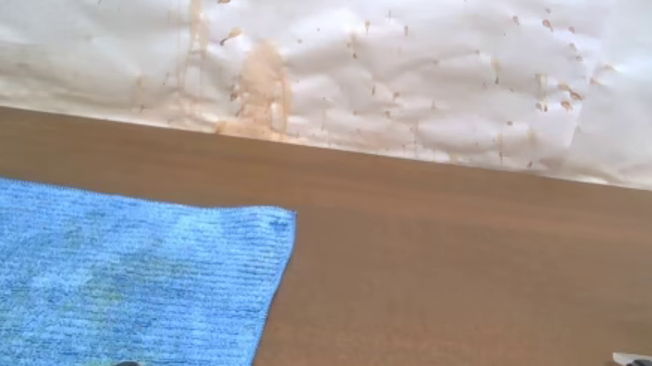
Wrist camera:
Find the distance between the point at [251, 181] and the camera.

53 centimetres

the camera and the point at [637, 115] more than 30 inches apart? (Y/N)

N

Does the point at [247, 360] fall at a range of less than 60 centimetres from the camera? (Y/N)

Y

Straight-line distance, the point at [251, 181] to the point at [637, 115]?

48 centimetres

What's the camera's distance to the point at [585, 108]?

58 centimetres

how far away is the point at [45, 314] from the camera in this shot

33 centimetres

